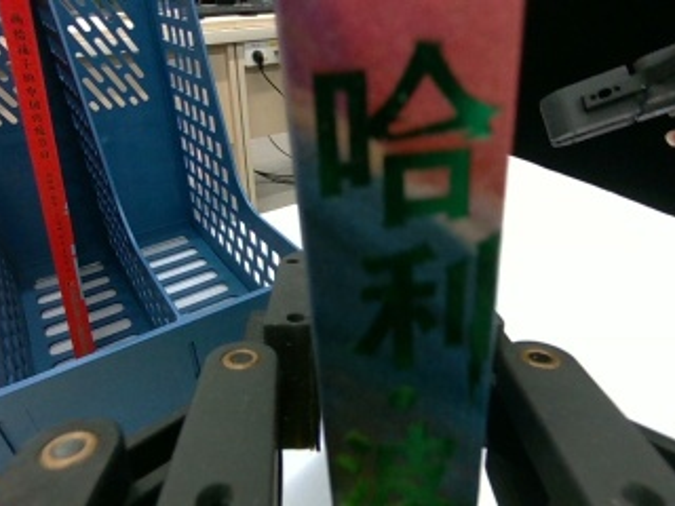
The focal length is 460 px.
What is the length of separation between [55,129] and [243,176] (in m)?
1.464

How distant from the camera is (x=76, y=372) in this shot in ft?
0.636

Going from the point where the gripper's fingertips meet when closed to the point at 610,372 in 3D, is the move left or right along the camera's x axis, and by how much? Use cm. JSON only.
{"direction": "right", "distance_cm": 18.3}

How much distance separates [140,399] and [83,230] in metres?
0.257

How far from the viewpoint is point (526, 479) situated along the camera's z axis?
0.066 metres

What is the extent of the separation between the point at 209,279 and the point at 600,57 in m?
1.126

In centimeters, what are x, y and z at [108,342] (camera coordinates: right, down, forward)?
(-17.0, 6.7, 33.5)

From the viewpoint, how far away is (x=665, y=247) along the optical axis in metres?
0.458

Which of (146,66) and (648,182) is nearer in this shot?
(146,66)

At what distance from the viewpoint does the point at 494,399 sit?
0.246ft

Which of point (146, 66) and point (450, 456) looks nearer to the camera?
point (450, 456)

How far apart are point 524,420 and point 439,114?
0.044m

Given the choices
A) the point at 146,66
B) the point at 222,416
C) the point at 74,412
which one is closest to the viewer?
the point at 222,416

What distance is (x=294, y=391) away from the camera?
0.272ft

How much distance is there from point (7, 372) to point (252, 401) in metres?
0.229

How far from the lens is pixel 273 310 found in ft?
0.286

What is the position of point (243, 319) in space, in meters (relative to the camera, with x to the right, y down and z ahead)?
(-0.049, 0.034, 0.236)

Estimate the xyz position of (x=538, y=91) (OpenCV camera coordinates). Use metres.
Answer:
(0.551, -0.442, 1.258)

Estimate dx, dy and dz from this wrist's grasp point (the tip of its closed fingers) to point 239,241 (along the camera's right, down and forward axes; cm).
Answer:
(-8.6, -1.7, 25.3)

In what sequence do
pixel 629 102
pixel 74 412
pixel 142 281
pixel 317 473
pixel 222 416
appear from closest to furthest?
pixel 222 416 → pixel 74 412 → pixel 629 102 → pixel 317 473 → pixel 142 281

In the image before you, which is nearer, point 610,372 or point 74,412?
point 74,412

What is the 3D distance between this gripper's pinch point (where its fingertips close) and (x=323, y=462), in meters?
0.184

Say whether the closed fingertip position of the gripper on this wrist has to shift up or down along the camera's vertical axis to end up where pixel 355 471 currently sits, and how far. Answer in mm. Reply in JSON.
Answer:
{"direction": "down", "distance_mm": 25}

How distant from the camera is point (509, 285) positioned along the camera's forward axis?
0.405 metres

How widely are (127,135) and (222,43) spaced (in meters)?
1.268

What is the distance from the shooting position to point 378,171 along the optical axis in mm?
48

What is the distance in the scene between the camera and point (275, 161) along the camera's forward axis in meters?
2.339
